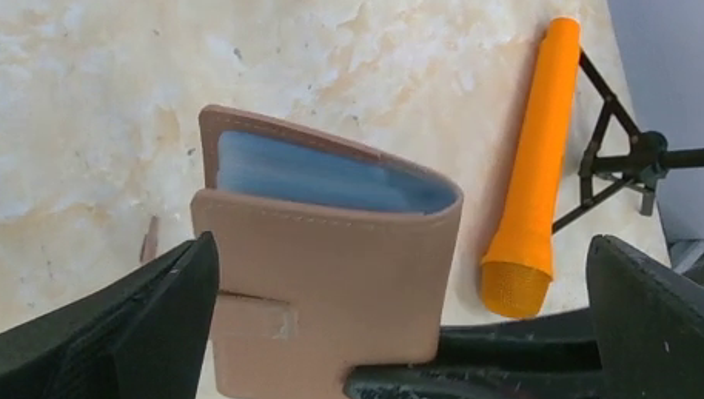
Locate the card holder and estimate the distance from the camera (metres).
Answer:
(330, 274), 0.188 metres

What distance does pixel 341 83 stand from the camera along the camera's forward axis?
0.401 m

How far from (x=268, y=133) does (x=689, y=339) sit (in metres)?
0.130

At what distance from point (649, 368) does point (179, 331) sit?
0.083 metres

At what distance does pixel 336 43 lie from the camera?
400mm

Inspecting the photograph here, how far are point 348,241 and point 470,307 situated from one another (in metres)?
0.302

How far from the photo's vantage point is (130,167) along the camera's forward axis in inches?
12.80

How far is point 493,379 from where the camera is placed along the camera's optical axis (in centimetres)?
19.6

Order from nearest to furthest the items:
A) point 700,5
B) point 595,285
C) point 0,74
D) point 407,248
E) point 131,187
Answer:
1. point 595,285
2. point 407,248
3. point 0,74
4. point 131,187
5. point 700,5

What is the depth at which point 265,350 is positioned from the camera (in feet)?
0.710

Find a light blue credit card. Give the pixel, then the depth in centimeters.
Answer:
[330,174], 18.6 centimeters

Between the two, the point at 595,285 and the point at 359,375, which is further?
the point at 359,375

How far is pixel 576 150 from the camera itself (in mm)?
523

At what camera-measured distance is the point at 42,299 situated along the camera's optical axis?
0.302 m

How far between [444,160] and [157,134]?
197 mm

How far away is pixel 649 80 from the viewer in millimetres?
628

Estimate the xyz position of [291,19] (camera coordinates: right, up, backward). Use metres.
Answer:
(-0.034, 0.104, -0.381)

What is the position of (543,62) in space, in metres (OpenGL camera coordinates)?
(0.147, 0.105, -0.498)
